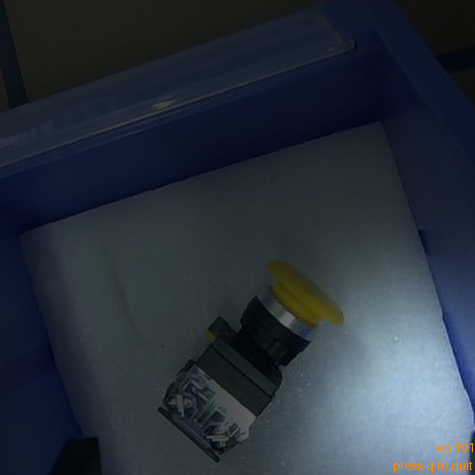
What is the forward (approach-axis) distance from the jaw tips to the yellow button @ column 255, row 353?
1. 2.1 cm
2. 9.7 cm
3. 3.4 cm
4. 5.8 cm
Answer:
2.
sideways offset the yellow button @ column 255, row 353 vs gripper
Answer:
left: 0.3 cm
